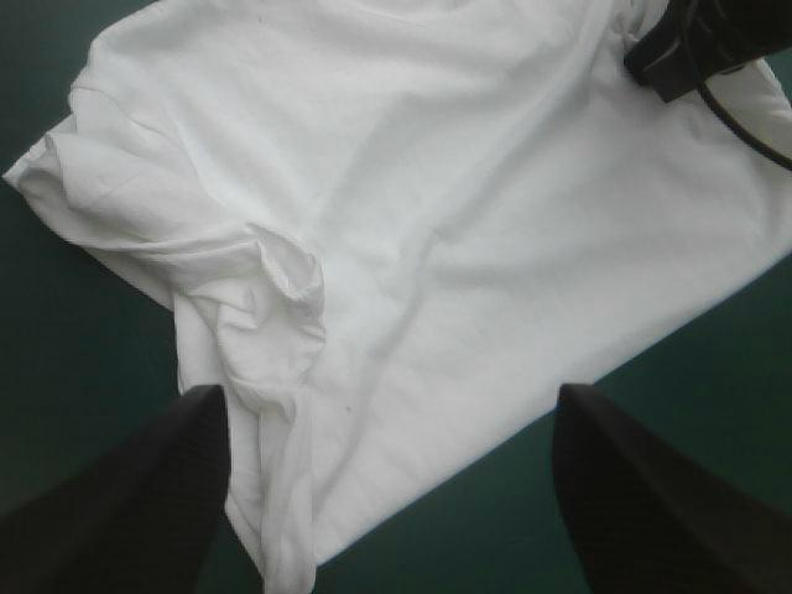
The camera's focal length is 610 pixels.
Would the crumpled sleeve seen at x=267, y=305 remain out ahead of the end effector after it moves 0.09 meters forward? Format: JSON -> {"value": true}
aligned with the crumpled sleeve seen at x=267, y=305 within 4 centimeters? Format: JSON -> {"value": false}
